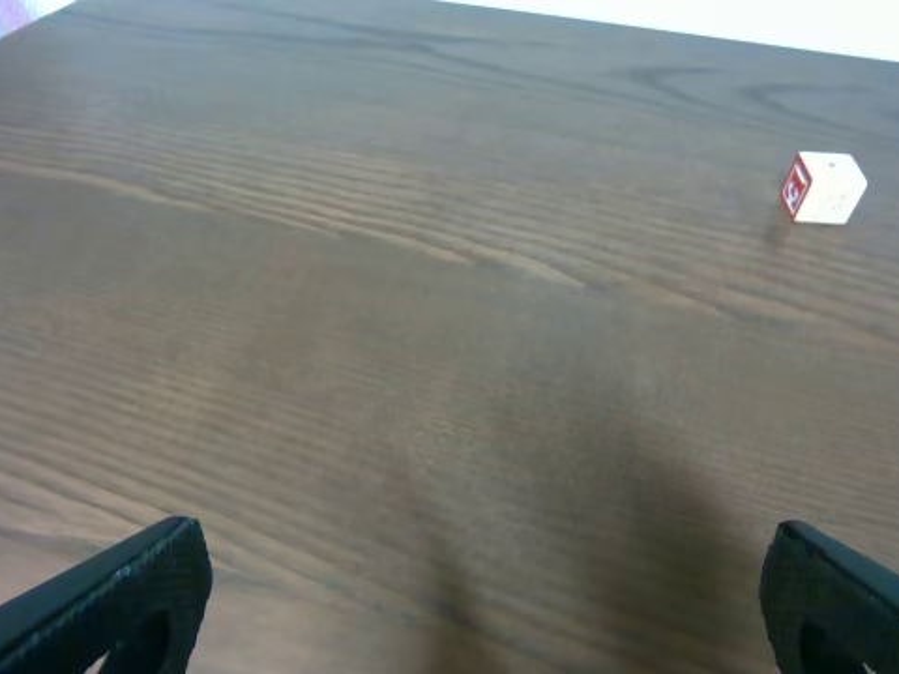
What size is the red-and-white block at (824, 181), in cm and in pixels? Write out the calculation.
Real span ~ 4.0 cm
Edges: (821, 223), (827, 152)
Span in the image = sqrt((827 - 821)**2 + (223 - 152)**2) = 71 px
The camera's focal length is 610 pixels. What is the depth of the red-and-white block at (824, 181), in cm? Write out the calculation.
Depth = focal length * real span / span in the image = 610 * 4.0 / 71 = 34.4 cm
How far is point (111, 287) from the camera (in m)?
0.302
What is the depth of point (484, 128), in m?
0.413
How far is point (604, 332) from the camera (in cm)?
29.1
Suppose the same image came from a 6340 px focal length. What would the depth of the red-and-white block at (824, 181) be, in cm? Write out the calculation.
Depth = focal length * real span / span in the image = 6340 * 4.0 / 71 = 357.2 cm
